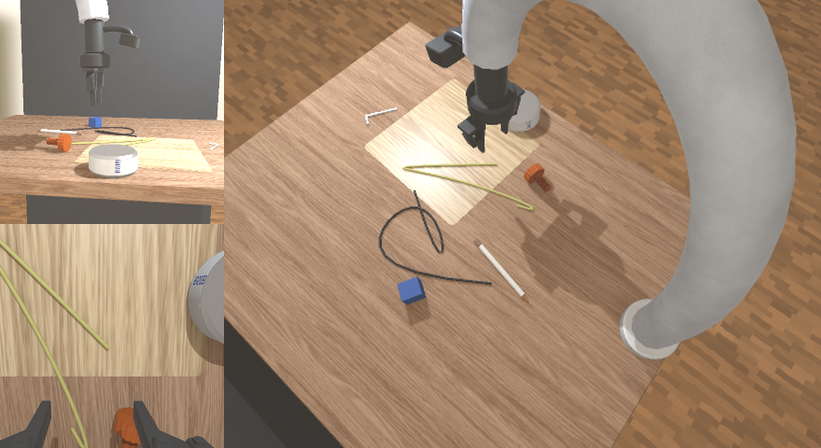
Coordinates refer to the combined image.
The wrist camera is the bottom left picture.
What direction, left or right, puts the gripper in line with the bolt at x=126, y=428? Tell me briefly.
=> In the photo, the bolt at x=126, y=428 is found to the right of the gripper.
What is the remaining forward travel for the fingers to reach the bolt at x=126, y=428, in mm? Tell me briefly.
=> Along the tool axis, the bolt at x=126, y=428 sits beyond the tool tip by 63 mm.
